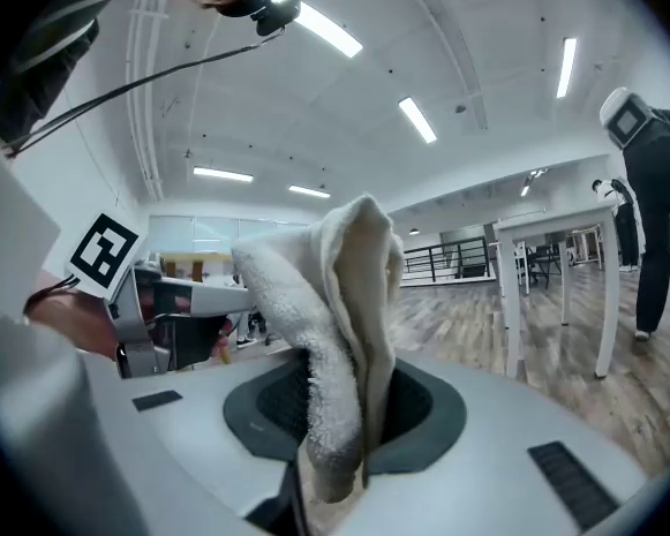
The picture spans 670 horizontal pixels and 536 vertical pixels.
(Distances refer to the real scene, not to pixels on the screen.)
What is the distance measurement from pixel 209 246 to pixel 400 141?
521.8cm

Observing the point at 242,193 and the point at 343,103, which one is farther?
the point at 242,193

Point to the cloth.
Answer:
[340, 308]

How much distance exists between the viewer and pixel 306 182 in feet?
15.641

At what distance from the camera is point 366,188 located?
4980 mm

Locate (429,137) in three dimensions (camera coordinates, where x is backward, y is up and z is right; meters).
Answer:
(-2.371, 2.301, 1.653)

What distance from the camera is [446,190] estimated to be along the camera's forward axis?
3.402 meters

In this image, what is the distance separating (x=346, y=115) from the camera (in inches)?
107.35

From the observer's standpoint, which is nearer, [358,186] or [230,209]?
[230,209]

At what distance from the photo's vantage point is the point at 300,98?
2229 millimetres

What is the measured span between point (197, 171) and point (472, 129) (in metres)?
5.871

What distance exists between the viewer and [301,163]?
4.088 meters

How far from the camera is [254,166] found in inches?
145.19

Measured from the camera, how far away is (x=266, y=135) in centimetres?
296.0

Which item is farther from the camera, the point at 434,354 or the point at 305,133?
the point at 305,133

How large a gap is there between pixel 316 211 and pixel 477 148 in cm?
487.2

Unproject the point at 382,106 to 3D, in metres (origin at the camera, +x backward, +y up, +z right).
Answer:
(-2.489, 3.066, 0.863)

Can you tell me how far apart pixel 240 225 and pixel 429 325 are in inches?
179.10
